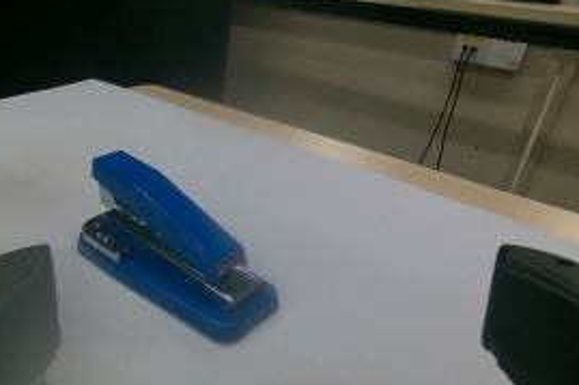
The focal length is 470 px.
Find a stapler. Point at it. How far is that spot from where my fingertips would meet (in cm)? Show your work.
Where the fingertips would meet: at (264, 259), depth ≈ 11.2 cm
Stapler: at (153, 241), depth ≈ 27.3 cm
Ahead = object depth - fingertip depth = 27.3 - 11.2 = 16.1 cm
Right of the fingertips ≈ -5.2 cm
Down from the fingertips ≈ -0.1 cm
Straight-line distance = sqrt(ahead^2 + right^2 + down^2) = sqrt(16.1^2 + (-5.2)^2 + (-0.1)^2) = 16.9 cm
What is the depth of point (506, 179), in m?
1.369
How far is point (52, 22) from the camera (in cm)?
90.8
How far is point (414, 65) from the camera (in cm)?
136.8
